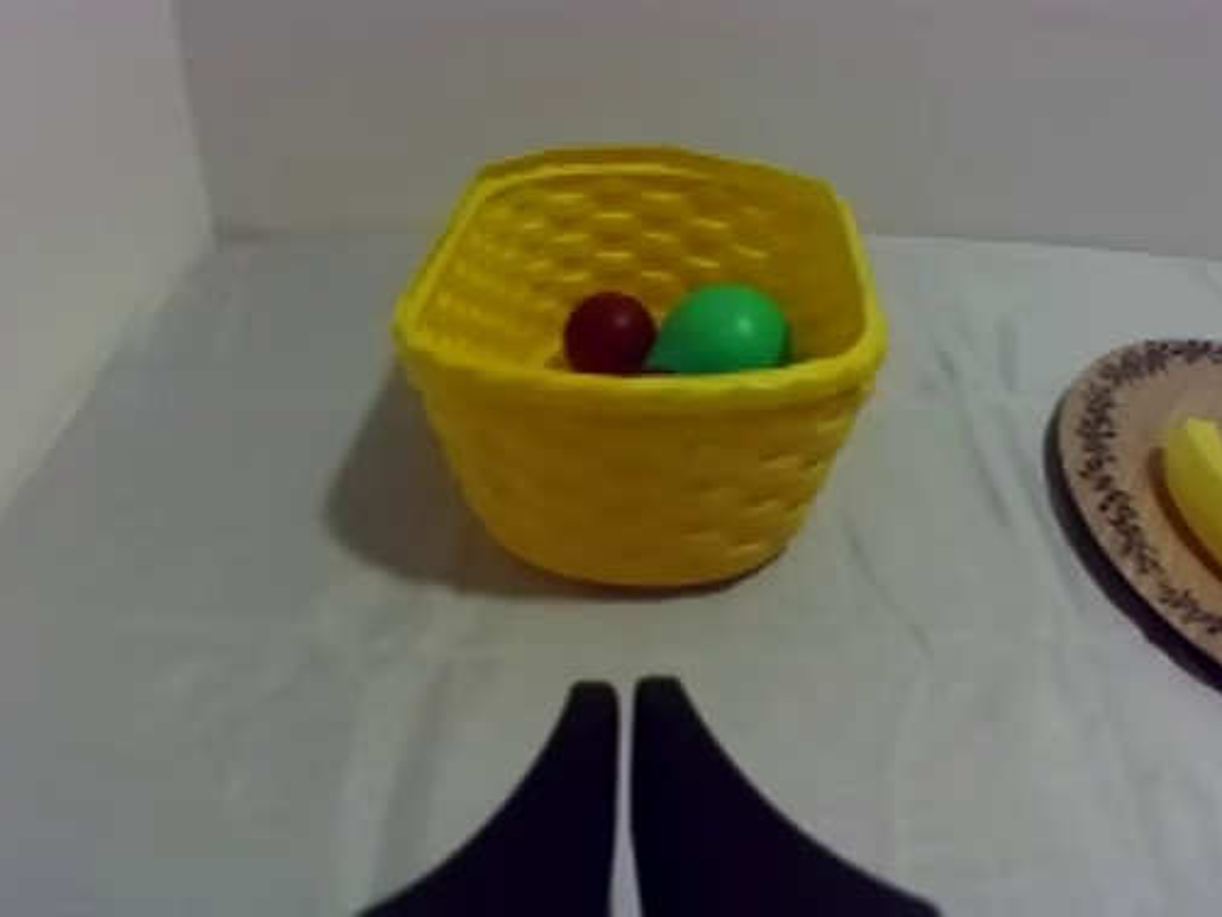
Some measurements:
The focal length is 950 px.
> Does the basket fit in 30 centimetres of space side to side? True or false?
true
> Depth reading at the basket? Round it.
34 centimetres
